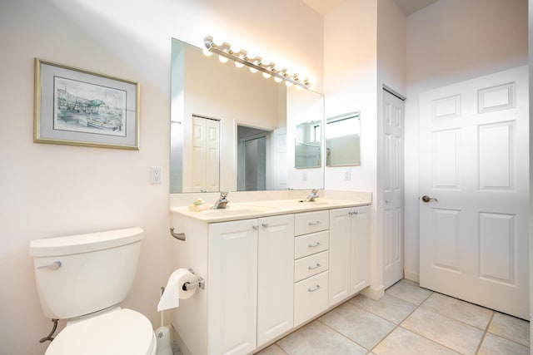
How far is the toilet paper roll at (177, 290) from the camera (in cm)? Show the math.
Endpoints: (183, 268), (165, 310)
True size ≈ 23.2 cm
Apparent size = √((183 − 165)² + (310 − 268)²) = 46 px
Focal length ≈ 220 px
Distance from the camera = focal length × true size / apparent size = 220 × 23.2 / 46 = 111.0 cm
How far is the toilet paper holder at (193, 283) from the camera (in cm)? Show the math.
Endpoints: (181, 286), (205, 286)
True size ≈ 12.0 cm
Apparent size = 205 − 181 = 24 px
Distance from the camera = focal length × true size / apparent size = 220 × 12.0 / 24 = 110.0 cm
